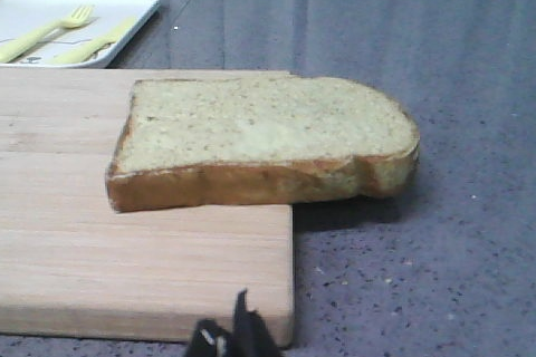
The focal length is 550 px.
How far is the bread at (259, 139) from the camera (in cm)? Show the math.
True span: about 14.0 cm
Edge pixels: (117, 146), (418, 132)
Apparent span = sqrt((418 - 117)^2 + (146 - 132)^2) = 301 px
Distance = focal length * true span / apparent span = 550 * 14.0 / 301 = 25.6 cm
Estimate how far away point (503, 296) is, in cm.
21.1
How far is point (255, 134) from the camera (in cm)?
26.0
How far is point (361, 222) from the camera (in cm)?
25.5
